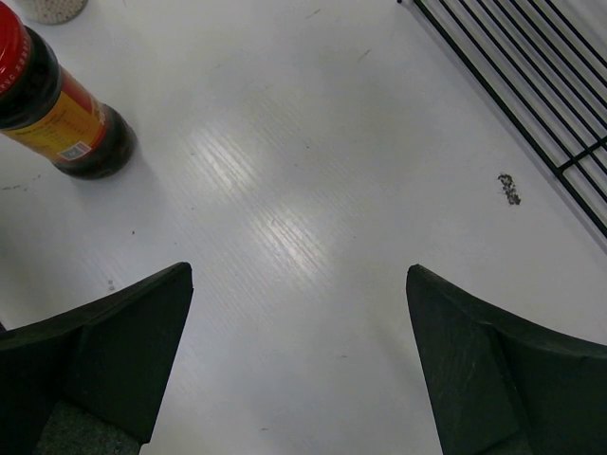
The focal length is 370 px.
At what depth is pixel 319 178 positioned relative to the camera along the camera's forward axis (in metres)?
0.313

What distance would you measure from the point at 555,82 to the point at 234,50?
11.43 inches

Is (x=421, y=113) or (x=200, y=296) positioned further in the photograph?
(x=421, y=113)

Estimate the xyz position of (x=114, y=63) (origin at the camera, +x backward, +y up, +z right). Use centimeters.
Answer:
(-33.8, 14.8, -18.2)

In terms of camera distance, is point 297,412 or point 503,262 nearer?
point 297,412

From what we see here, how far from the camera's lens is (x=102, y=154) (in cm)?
28.6

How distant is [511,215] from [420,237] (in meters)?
0.079

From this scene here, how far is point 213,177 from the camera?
31.4 centimetres

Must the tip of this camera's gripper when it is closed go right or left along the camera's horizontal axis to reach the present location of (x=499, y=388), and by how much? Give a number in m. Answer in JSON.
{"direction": "right", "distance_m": 0.043}

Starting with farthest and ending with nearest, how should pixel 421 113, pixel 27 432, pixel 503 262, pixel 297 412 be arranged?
1. pixel 421 113
2. pixel 503 262
3. pixel 297 412
4. pixel 27 432

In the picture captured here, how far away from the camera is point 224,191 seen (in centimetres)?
31.2

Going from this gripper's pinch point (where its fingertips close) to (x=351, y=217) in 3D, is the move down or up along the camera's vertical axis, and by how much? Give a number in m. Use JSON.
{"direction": "up", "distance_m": 0.025}

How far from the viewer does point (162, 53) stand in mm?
340

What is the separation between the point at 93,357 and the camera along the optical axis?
84 mm

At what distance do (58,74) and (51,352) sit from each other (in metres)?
0.215

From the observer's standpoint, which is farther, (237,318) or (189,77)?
(189,77)

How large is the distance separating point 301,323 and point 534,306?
18.4 cm

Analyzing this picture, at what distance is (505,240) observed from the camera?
301 mm

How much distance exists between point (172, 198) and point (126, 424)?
0.771ft

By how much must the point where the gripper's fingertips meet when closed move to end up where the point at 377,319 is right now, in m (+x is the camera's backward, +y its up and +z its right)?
(-0.140, -0.055, 0.057)

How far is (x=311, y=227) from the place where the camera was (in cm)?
30.5

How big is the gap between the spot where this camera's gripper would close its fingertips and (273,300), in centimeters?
15.1

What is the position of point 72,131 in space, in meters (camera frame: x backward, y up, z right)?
(-0.250, 0.064, -0.163)

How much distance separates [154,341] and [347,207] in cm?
21.5

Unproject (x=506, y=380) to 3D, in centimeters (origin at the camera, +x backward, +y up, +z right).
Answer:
(-7.1, -3.0, 3.8)

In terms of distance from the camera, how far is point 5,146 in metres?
0.323

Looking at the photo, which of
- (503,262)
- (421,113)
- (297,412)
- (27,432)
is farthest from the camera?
(421,113)
